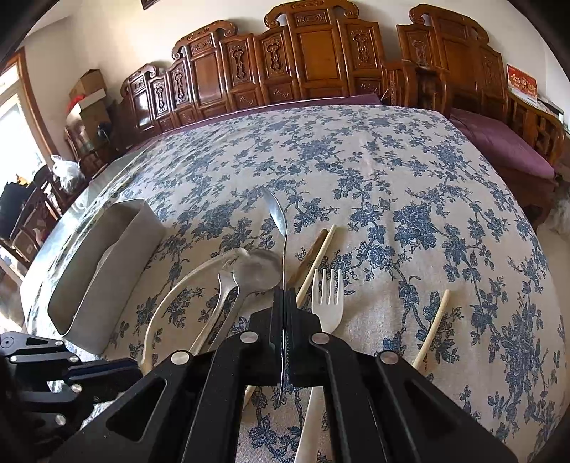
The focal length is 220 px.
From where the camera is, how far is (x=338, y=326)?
0.151 meters

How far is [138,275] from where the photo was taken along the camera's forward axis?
0.224 meters

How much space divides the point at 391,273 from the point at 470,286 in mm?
79

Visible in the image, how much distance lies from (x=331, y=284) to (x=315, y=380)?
0.113 m

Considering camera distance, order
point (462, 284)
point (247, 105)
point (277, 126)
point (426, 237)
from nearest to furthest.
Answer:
point (462, 284), point (426, 237), point (277, 126), point (247, 105)

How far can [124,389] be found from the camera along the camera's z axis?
0.285ft

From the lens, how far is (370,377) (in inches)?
2.49

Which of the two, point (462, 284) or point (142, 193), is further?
point (142, 193)

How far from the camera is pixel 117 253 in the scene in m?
0.193

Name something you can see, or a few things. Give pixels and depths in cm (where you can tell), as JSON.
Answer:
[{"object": "metal spoon", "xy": [279, 214]}, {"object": "single chopstick", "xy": [432, 327], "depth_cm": 12.6}, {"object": "white plastic fork", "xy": [327, 303], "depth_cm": 16.5}, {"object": "metal tin", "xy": [107, 270], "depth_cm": 18.0}]

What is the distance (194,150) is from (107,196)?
0.978 feet

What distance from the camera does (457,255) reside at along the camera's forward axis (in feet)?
0.526

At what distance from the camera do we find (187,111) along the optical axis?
1240 mm

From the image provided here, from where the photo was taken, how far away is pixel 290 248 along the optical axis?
0.210m

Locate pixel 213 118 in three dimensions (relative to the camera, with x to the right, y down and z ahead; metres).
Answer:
(-0.429, -0.748, 1.153)

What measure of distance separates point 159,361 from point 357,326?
173mm

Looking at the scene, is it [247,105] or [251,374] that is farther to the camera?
[247,105]

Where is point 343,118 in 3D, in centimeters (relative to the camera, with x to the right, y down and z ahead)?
(13.4, -27.4, 42.3)
